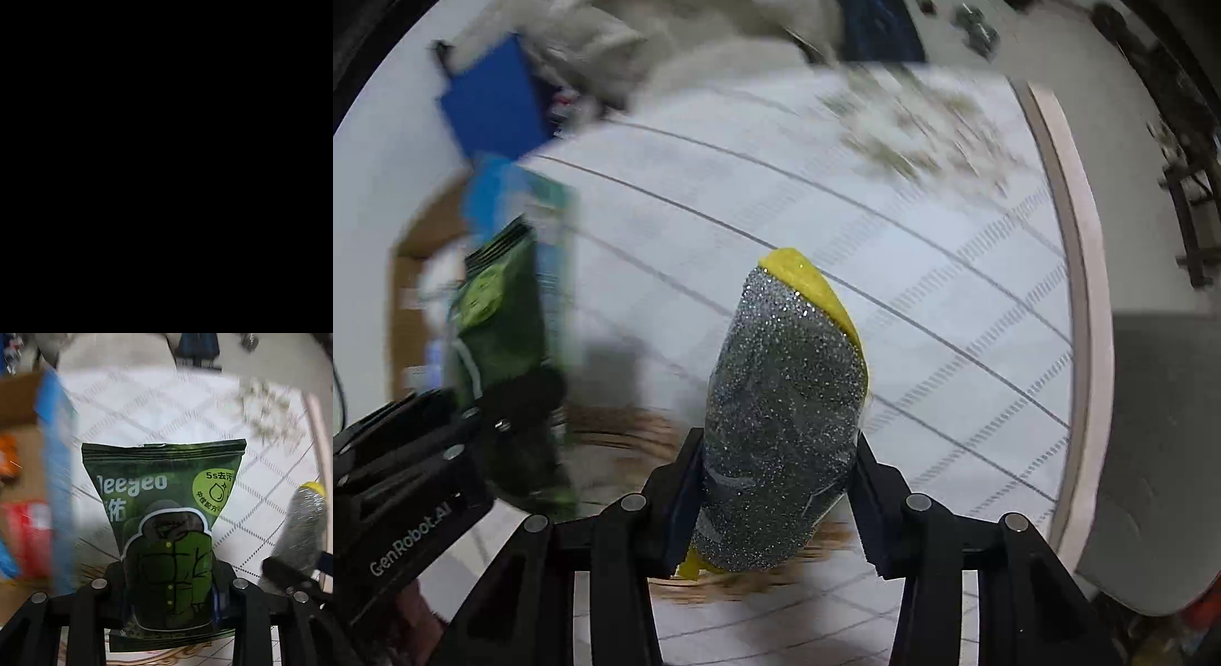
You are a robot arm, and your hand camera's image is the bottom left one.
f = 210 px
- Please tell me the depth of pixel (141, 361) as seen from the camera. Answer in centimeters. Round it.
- 57 centimeters.
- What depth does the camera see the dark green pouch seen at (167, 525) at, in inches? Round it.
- Looks like 3 inches.
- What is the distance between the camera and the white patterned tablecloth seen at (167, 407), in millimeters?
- It's 270 millimeters away.
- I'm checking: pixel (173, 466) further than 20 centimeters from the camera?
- nope
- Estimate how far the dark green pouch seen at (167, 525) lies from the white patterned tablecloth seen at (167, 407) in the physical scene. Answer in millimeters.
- The distance is about 239 millimeters.
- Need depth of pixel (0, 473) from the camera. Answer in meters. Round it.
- Roughly 0.18 meters from the viewpoint.
